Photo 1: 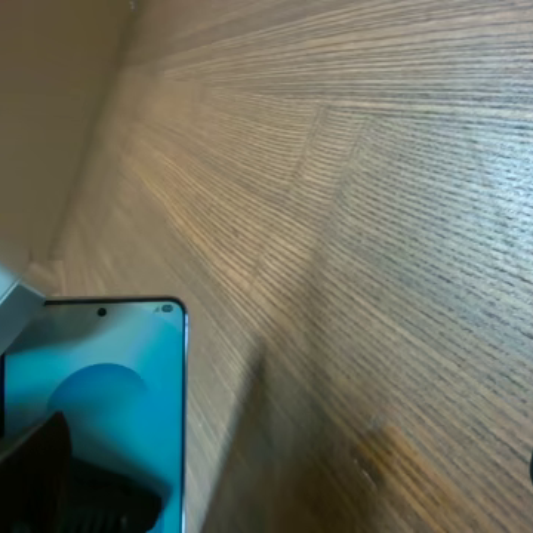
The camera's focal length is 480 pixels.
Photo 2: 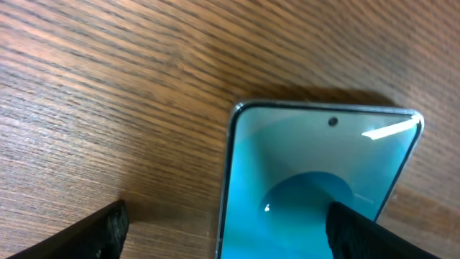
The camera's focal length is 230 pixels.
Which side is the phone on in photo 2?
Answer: right
